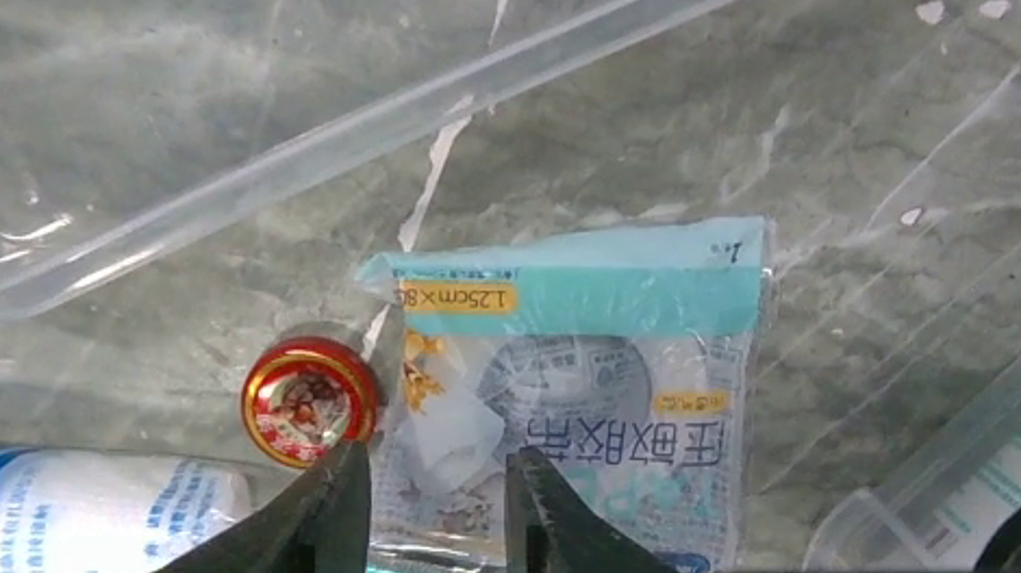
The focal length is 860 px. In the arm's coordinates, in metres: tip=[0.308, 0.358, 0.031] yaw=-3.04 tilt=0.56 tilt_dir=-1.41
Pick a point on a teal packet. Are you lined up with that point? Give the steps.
Teal packet: at (596, 350)
Where the gripper would land: (455, 432)
Error right in the image ≈ 0.025 m
Error up in the image ≈ 0.017 m
Image right, in the arm's axes = (cos(yaw), sin(yaw)) = (cos(-3.04), sin(-3.04)) = (-0.995, -0.101)
Image up, in the arm's axes = (-sin(yaw), cos(yaw)) = (0.101, -0.995)
Move = error right × image right + error up × image up = 0.025 × (-0.995, -0.101) + 0.017 × (0.101, -0.995) = (-0.023, -0.019) m
Goal = tip + move = (0.308, 0.358) + (-0.023, -0.019) = (0.285, 0.339) m
Distance to move = √((-0.023)² + (-0.019)²) = 0.030 m
Lined up (within 0.02 m)? 0.030 ≥ 0.02, so no
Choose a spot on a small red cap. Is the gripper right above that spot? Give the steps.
Small red cap: at (311, 396)
Where the gripper would land: (455, 432)
Error right in the image ≈ -0.028 m
Error up in the image ≈ 0.005 m
Image right, in the arm's axes = (cos(yaw), sin(yaw)) = (cos(-3.04), sin(-3.04)) = (-0.995, -0.101)
Image up, in the arm's axes = (-sin(yaw), cos(yaw)) = (0.101, -0.995)
Move = error right × image right + error up × image up = -0.028 × (-0.995, -0.101) + 0.005 × (0.101, -0.995) = (0.028, -0.002) m
Goal = tip + move = (0.308, 0.358) + (0.028, -0.002) = (0.336, 0.356) m
Distance to move = √(0.028² + (-0.002)²) = 0.028 m
Lined up (within 0.02 m)? 0.028 ≥ 0.02, so no
